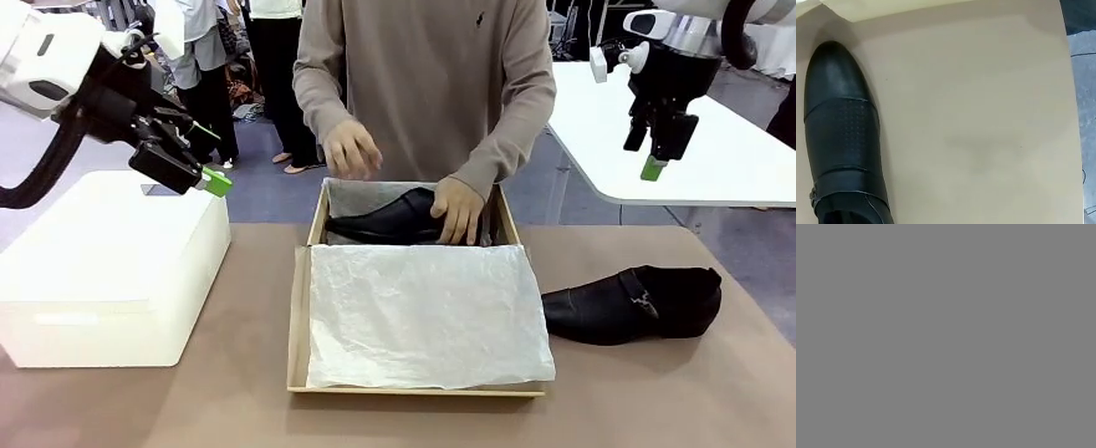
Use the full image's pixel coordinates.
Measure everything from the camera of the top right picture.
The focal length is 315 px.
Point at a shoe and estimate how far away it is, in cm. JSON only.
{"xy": [848, 168], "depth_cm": 28.9}
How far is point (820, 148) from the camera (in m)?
0.303
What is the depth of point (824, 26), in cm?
33.4
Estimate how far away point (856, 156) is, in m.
0.297
